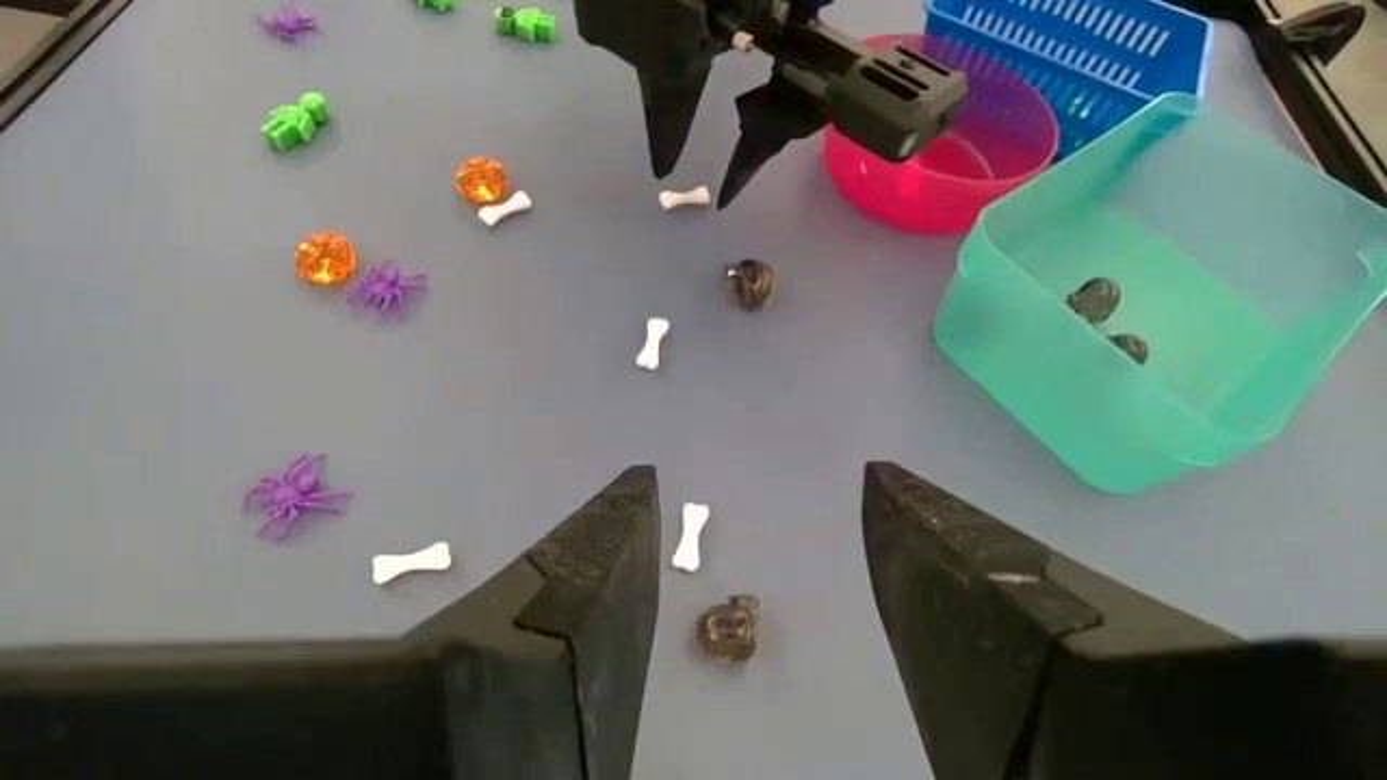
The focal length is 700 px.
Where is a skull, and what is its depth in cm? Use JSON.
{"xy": [729, 629], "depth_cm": 22.9}
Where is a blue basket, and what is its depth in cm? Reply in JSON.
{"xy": [1076, 44], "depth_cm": 44.4}
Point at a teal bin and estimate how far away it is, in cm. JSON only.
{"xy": [1214, 371], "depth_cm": 33.5}
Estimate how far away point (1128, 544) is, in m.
0.278
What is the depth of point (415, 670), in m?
0.035
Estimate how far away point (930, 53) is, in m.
0.391
